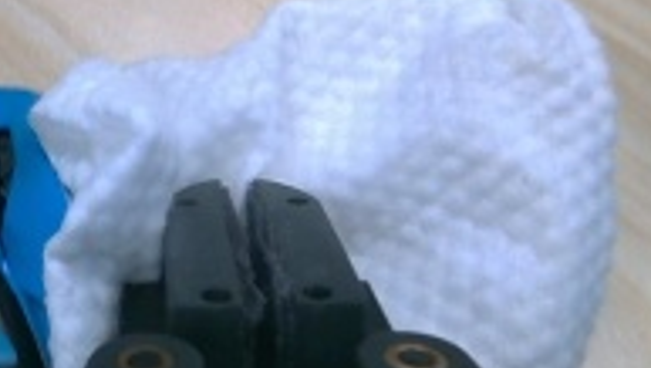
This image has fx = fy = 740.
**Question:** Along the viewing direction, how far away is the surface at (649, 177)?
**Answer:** 0.120 m

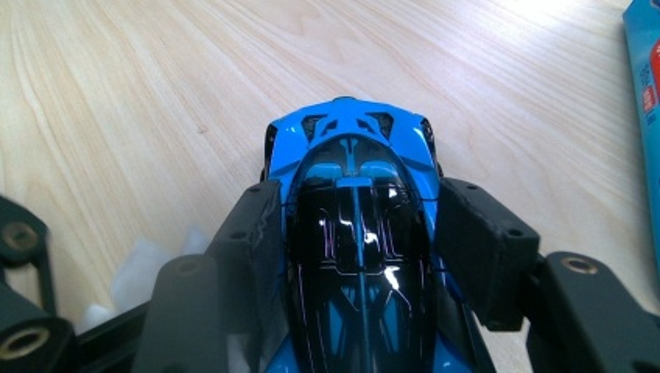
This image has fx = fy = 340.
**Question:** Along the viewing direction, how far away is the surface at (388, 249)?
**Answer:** 0.094 m

